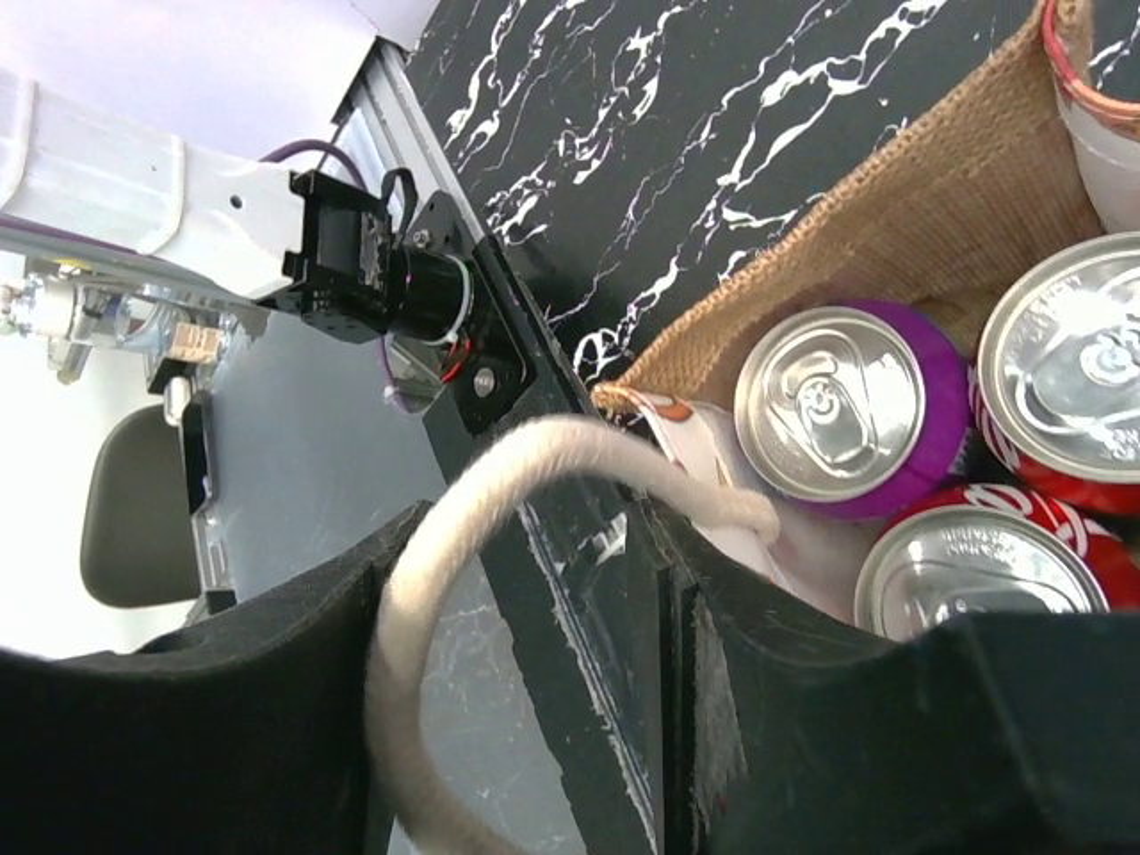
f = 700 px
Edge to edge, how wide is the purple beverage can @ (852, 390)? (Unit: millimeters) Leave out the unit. 59
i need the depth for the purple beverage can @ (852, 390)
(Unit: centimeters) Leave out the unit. 18.6
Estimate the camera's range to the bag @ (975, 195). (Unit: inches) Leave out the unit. 6.5
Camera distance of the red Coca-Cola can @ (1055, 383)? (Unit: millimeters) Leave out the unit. 153
